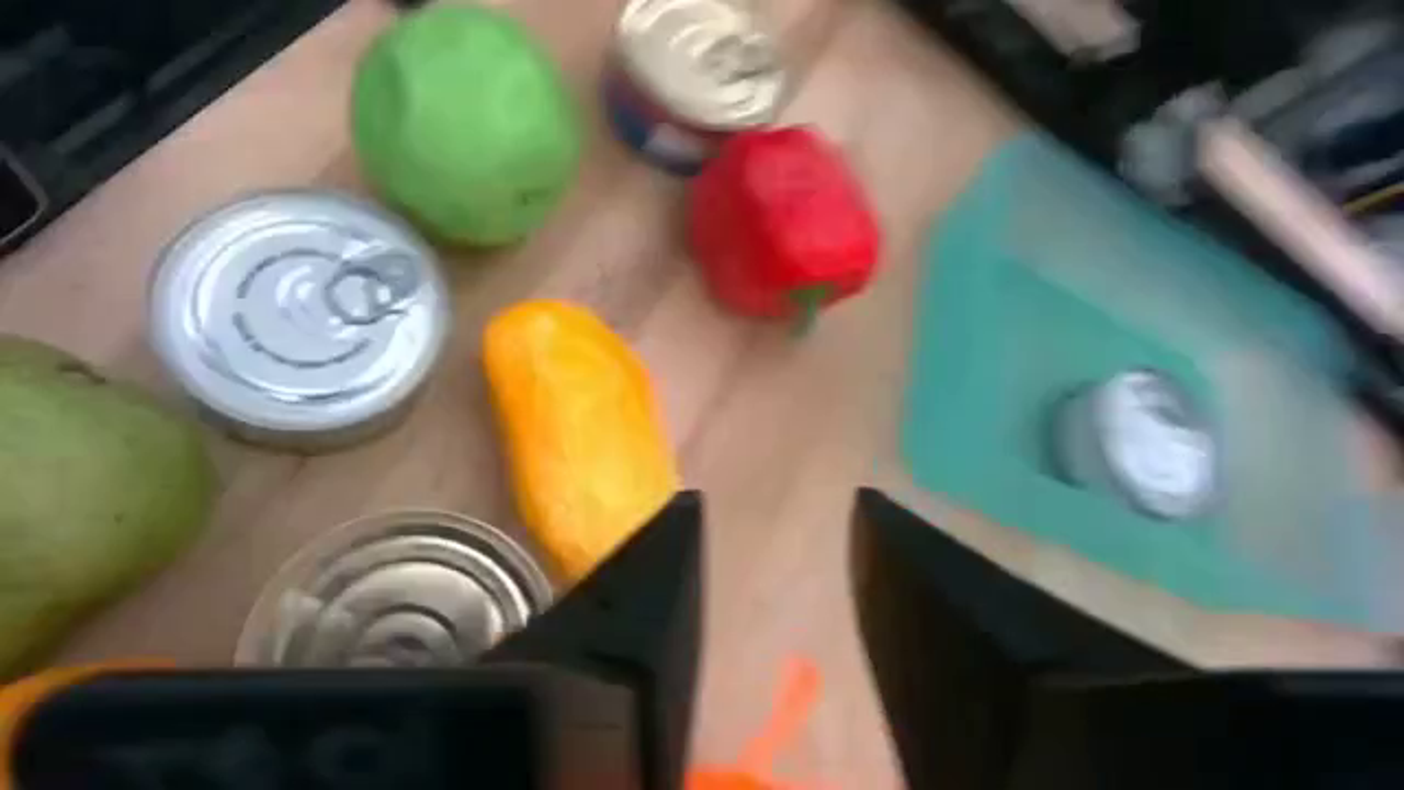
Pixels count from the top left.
(1) Measure the width of the red pepper @ 782,227 from the image.
[a] 0.01 m [b] 0.02 m [c] 0.07 m [d] 0.03 m
Solution: c
(2) How distant is the red pepper @ 782,227 from the green apple @ 466,121?
[a] 0.08 m [b] 0.12 m [c] 0.19 m [d] 0.29 m
Solution: b
(3) For this photo, is the green apple @ 466,121 or the silver-topped can @ 694,75 closer to the camera?
[a] the green apple [b] the silver-topped can
Solution: a
(4) For this image, determine the depth of the red pepper @ 782,227.
[a] 0.59 m [b] 0.14 m [c] 1.22 m [d] 0.28 m
Solution: d
